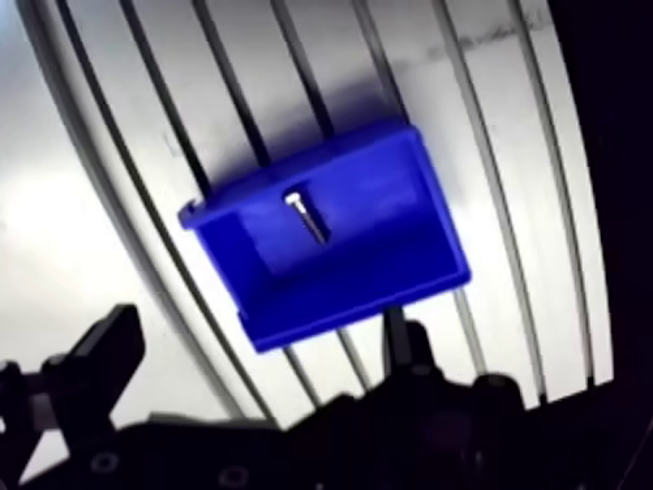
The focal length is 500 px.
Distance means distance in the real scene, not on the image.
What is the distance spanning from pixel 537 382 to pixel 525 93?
0.261m

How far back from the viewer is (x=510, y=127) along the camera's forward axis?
1.067 feet

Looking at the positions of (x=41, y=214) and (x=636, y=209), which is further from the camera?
(x=636, y=209)

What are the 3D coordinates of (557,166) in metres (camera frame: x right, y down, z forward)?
(0.171, -0.060, 0.340)

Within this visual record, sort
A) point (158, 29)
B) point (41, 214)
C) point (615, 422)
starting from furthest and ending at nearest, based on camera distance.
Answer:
1. point (615, 422)
2. point (41, 214)
3. point (158, 29)

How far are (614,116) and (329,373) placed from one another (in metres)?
1.159

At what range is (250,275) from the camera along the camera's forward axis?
14.47 inches

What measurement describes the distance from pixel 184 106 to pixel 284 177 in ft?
0.360

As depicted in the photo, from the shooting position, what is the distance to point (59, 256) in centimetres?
37.9

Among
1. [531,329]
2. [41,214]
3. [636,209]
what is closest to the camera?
[41,214]

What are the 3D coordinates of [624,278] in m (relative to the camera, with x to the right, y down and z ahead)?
(0.935, 0.100, 1.365)

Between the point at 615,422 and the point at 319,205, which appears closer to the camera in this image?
the point at 319,205

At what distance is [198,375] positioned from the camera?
42.0cm

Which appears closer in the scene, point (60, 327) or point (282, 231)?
point (282, 231)

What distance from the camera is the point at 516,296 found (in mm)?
380

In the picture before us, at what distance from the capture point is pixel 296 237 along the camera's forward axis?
0.370 meters

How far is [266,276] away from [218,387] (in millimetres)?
129

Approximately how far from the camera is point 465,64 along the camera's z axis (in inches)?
12.27

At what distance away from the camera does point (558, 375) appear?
41.1 centimetres

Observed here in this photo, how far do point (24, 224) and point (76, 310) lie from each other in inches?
3.51

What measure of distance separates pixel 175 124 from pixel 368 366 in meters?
0.251

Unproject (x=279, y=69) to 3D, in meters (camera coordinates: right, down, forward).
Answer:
(-0.032, -0.118, 0.322)

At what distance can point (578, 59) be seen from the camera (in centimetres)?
109.8
